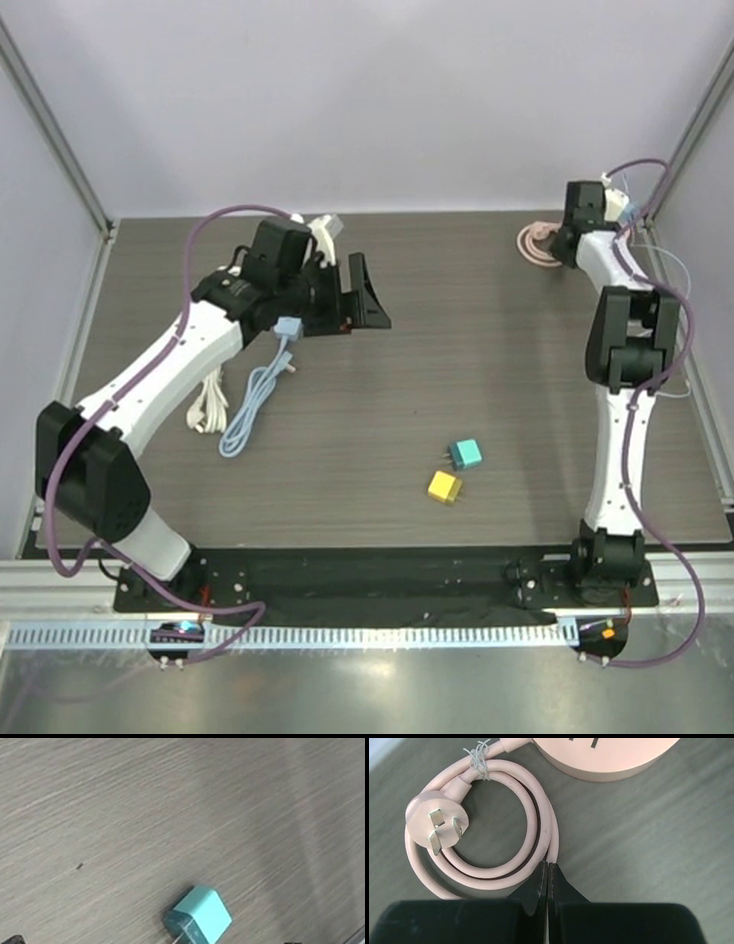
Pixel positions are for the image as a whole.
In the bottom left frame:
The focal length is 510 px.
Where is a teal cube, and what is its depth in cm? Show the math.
Position in the image: (199, 921)
Edges: (178, 940), (221, 897)
Size in pixels = sqrt((221 - 178)^2 + (940 - 897)^2) = 61 px
Physical size ≈ 4.9 cm
Depth = focal length * physical size / size in pixels = 510 * 4.9 / 61 = 41.0 cm
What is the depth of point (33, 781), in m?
0.34
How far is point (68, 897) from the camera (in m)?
0.36
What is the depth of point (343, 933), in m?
0.58
